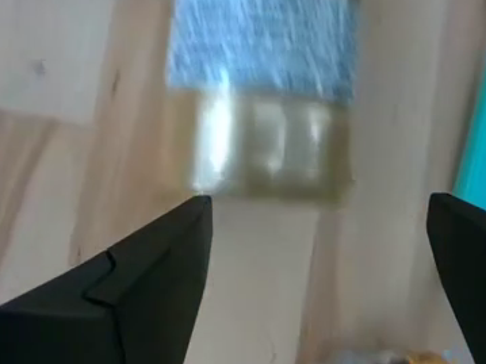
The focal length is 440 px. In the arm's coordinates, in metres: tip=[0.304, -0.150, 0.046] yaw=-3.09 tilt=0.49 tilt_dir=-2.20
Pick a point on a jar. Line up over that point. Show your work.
Jar: at (266, 49)
Where the gripper would land: (260, 190)
Offset right in the image ≈ -0.015 m
Offset up in the image ≈ 0.041 m
Image right, in the arm's axes = (cos(yaw), sin(yaw)) = (cos(-3.09), sin(-3.09)) = (-0.999, -0.052)
Image up, in the arm's axes = (-sin(yaw), cos(yaw)) = (0.052, -0.999)
Move = offset right · image right + offset up · image up = -0.015 · (-0.999, -0.052) + 0.041 · (0.052, -0.999) = (0.017, -0.040) m
Target = tip + move = (0.304, -0.150) + (0.017, -0.040) = (0.321, -0.190) m
Length of the move = √(0.017² + (-0.040)²) = 0.043 m
Lined up before the move (within 0.02 m)? 0.043 ≥ 0.02, so no
